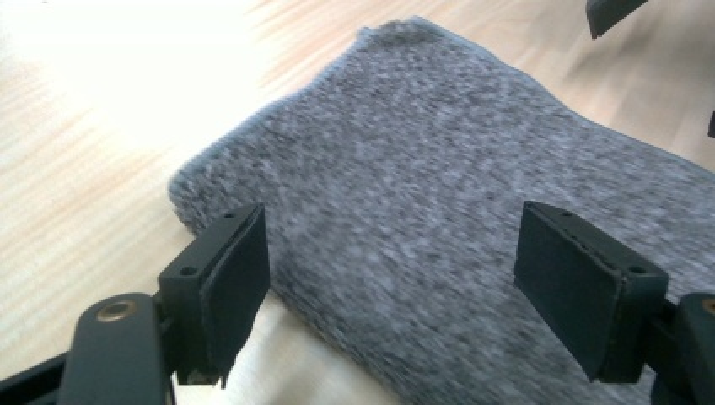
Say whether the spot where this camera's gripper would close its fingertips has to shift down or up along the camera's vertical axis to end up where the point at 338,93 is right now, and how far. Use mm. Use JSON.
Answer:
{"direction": "up", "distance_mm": 56}

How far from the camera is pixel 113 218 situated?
0.139m

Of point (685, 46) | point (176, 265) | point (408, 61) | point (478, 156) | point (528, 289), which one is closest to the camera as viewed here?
point (176, 265)

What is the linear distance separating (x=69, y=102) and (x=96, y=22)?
0.063 metres

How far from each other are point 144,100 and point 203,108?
0.097 feet

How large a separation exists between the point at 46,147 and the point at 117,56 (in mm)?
62

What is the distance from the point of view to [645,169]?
0.475ft

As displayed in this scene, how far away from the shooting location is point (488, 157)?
14.8 cm

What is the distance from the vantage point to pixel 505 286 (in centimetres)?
10.5

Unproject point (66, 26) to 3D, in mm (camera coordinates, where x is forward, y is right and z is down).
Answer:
(199, -159, -97)

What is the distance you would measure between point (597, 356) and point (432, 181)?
0.265 feet

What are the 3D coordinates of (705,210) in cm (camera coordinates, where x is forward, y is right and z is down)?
(12.8, 12.4, 0.3)

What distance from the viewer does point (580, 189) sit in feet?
0.451

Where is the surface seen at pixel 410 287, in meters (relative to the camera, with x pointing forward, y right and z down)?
(0.103, 0.015, 0.024)

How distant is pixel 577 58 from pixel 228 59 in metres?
0.186

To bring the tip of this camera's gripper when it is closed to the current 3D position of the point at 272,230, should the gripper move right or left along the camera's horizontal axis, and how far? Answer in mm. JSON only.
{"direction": "left", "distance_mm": 38}

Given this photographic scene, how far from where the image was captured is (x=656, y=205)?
0.131m

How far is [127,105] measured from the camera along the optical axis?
170 mm

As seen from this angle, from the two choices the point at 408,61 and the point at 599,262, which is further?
the point at 408,61

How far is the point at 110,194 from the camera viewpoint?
0.144 meters

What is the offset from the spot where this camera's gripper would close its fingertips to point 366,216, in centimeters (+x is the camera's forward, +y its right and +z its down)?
(1.2, -0.7, -0.2)

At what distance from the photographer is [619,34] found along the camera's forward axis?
8.17 inches

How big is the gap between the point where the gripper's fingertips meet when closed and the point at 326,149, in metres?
0.050

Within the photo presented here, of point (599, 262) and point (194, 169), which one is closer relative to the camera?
point (599, 262)

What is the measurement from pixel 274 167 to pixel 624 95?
176mm

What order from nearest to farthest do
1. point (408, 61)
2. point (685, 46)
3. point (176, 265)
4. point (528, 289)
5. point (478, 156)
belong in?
1. point (176, 265)
2. point (528, 289)
3. point (478, 156)
4. point (408, 61)
5. point (685, 46)

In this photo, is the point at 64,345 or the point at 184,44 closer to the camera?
the point at 64,345
